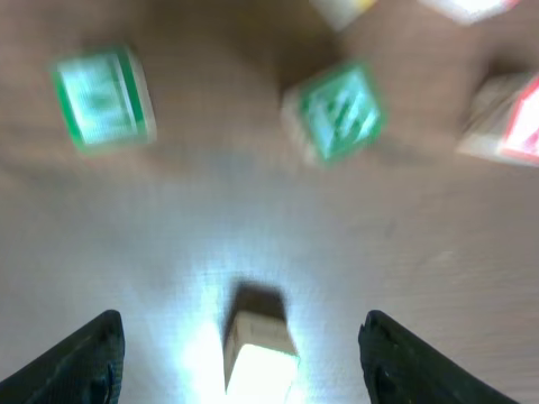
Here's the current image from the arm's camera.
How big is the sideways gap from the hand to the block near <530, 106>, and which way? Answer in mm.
right by 128 mm
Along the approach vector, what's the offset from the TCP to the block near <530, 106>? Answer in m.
0.090 m
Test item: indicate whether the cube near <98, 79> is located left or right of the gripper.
left
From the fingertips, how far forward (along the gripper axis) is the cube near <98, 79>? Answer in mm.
76 mm
